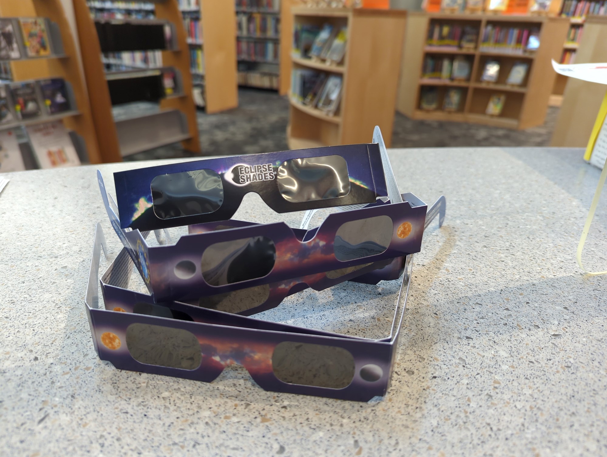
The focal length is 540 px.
what length is the stack of eclipse glasses @ (255, 267)
Answer: 0.170 meters.
Quick one: depth of the dark lens @ (312, 364)?
Answer: 0.244 meters.
What is the true length of the dark lens @ (312, 364), not its size in pixels?
Answer: 0.037 meters.
How far are the dark lens @ (312, 364) and the stack of eclipse glasses @ (255, 267) from each other?
Answer: 0.051 meters.
Tell me the distance from the viewpoint to the stack of eclipse glasses @ (255, 267).
Answer: 0.250 meters.
